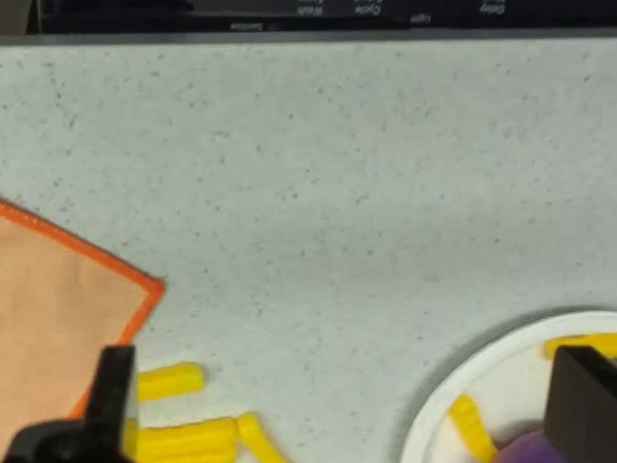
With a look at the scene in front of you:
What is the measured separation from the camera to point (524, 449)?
1.405 feet

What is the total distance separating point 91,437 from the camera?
0.114 meters

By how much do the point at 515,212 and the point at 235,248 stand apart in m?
0.142

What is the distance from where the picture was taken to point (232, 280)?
0.369 metres

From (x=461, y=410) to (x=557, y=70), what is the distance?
0.604ft

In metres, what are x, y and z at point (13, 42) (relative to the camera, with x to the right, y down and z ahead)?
(-0.121, -0.078, 0.305)

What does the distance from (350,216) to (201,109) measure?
9.1cm

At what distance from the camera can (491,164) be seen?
1.270 ft

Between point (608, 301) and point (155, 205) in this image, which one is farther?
point (608, 301)

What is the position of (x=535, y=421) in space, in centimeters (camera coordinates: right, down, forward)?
(12.8, 11.0, 45.8)

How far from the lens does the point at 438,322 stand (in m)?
0.416

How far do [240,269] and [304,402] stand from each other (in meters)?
0.090

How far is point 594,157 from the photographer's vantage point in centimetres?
40.3

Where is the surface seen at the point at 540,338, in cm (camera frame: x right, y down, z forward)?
(12.2, 5.8, 42.8)

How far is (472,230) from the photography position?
1.308ft

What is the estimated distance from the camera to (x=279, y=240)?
36.9 cm

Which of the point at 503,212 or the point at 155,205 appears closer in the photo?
the point at 155,205

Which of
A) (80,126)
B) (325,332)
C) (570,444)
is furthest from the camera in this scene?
(325,332)

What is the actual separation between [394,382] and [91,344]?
0.549 ft

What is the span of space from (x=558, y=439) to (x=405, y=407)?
0.275 meters

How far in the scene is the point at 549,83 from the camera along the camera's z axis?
1.245 ft

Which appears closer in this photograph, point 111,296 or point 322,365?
point 111,296

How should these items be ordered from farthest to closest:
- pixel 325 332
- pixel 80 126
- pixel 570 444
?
1. pixel 325 332
2. pixel 80 126
3. pixel 570 444
